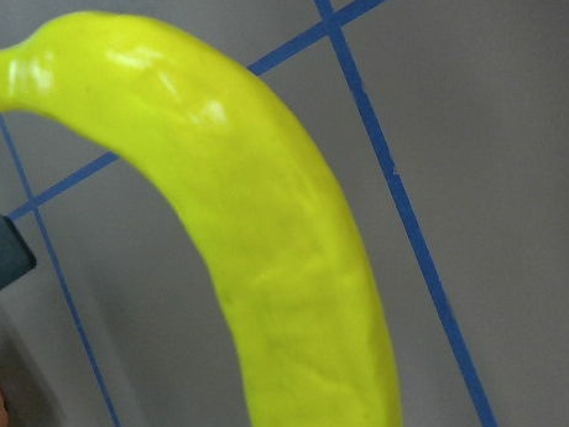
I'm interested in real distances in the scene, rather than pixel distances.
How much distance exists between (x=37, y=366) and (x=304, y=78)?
0.504 meters

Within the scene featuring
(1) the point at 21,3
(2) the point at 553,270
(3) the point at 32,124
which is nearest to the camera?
(2) the point at 553,270

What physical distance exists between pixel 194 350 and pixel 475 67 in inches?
13.38

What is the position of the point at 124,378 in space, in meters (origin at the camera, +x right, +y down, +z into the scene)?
(-0.162, 0.166, 0.586)

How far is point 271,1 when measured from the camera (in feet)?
1.260

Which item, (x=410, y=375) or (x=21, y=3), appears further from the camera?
(x=21, y=3)

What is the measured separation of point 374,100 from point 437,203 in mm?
76

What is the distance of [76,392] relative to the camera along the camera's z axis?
0.645 m

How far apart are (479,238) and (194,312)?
0.860 ft

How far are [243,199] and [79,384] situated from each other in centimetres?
59.2

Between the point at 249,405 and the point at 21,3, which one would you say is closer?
the point at 249,405

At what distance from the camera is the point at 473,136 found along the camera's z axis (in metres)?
0.331

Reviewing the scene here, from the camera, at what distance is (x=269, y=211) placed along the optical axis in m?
0.118

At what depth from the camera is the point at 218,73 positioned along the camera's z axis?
0.396 ft

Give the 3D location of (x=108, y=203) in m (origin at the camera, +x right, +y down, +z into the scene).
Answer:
(-0.165, -0.009, 0.535)

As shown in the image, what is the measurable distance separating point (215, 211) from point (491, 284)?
0.269 m

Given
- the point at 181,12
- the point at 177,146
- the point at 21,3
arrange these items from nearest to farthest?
the point at 177,146, the point at 181,12, the point at 21,3

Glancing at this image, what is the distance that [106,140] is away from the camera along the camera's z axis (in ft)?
0.423

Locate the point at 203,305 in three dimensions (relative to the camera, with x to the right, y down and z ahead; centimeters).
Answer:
(-7.0, 7.8, 49.4)

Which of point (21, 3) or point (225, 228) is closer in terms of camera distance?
point (225, 228)

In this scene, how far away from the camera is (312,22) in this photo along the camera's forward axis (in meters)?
0.371

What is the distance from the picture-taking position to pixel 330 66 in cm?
37.1

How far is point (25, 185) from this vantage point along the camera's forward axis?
1.990 feet
